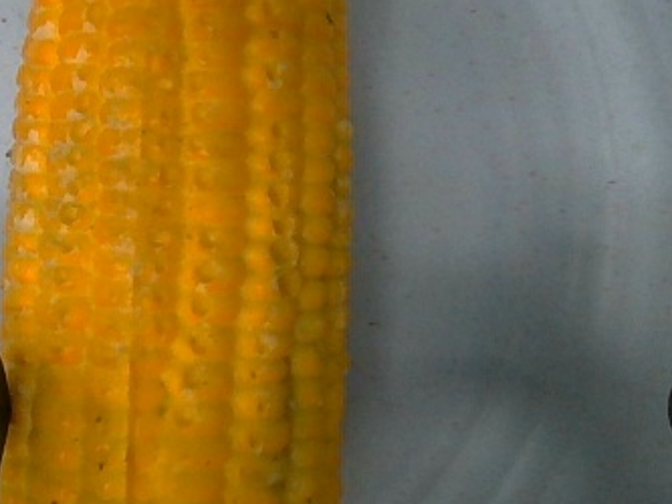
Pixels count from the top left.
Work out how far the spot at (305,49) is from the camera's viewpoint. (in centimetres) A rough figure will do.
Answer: 10
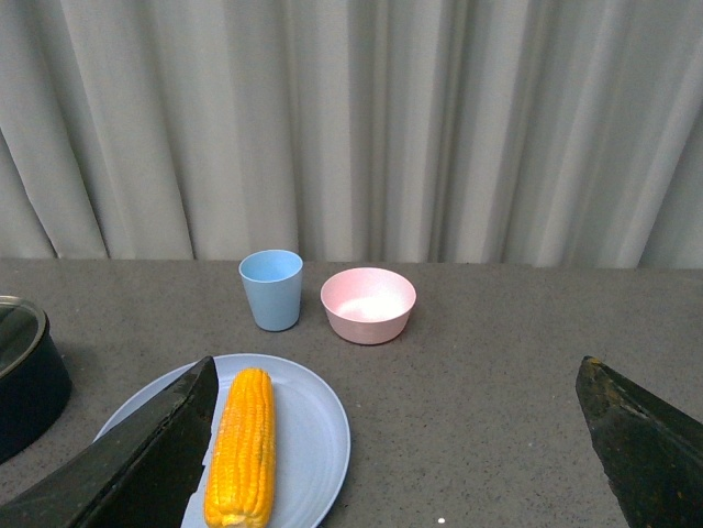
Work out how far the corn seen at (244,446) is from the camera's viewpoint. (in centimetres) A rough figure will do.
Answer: 35
